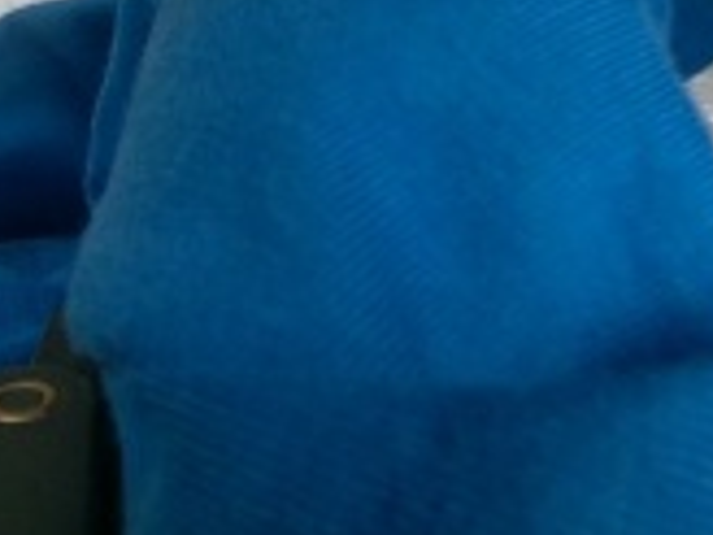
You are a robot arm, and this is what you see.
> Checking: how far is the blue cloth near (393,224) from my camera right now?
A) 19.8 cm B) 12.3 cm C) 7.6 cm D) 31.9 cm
C
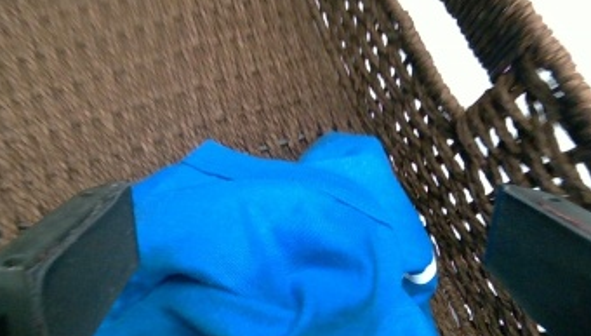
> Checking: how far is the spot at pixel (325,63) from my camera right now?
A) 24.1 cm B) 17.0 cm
A
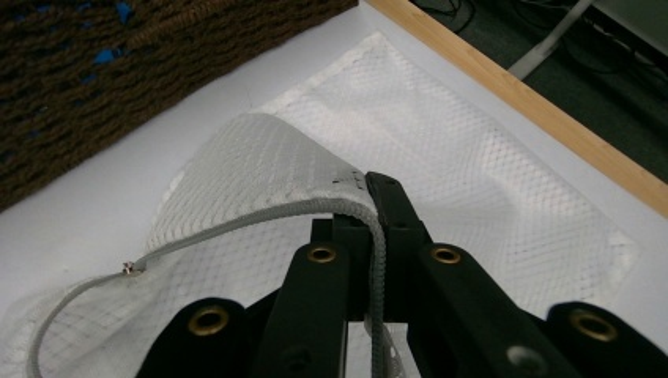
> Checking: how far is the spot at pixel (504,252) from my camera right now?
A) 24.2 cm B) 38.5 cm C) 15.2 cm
A
